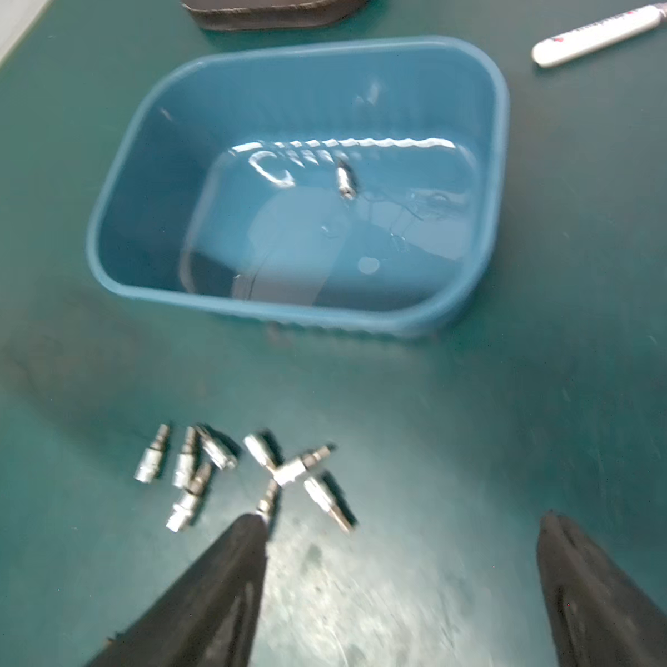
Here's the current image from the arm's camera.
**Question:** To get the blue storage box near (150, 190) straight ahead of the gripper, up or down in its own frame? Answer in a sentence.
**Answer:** The gripper should go up.

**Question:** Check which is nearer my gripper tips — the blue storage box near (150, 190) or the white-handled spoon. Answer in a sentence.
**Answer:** The blue storage box, it's closer.

